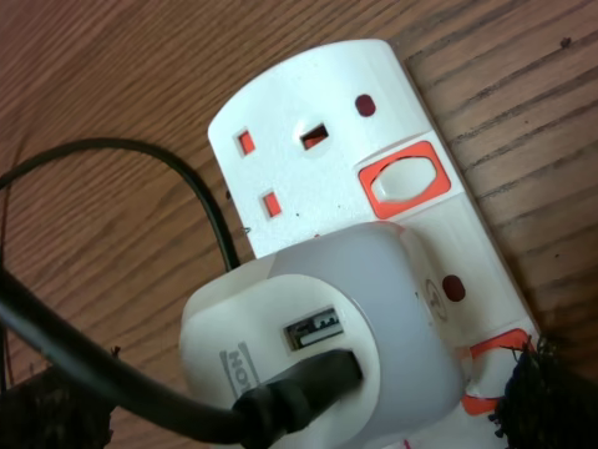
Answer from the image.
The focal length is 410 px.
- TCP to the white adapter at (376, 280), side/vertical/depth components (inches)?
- 0.5 inches right, 1.1 inches up, 0.2 inches back
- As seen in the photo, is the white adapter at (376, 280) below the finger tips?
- no
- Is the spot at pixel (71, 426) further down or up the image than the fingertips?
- down
